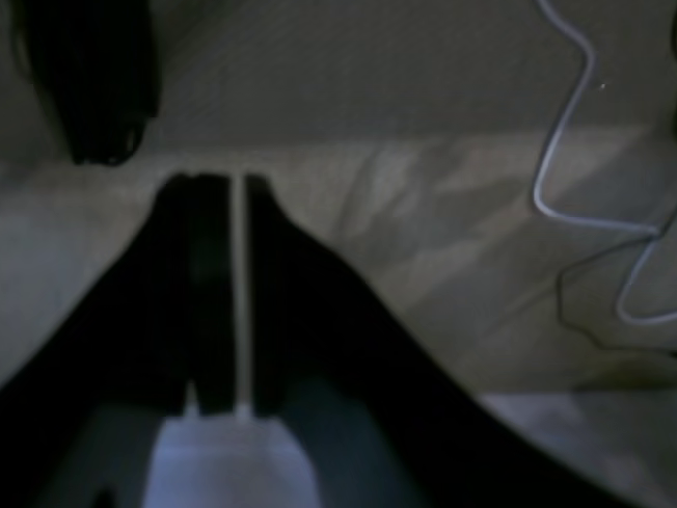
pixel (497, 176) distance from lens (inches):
27.5
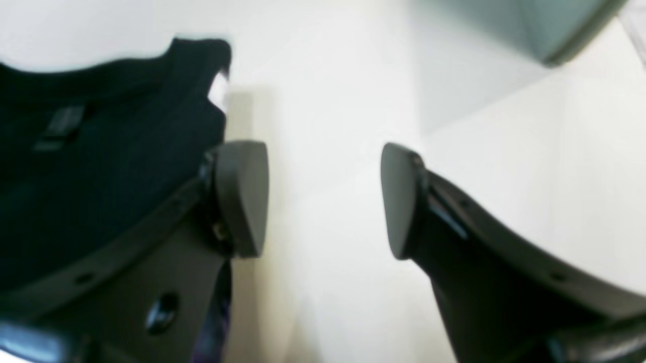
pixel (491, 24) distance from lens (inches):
10.9
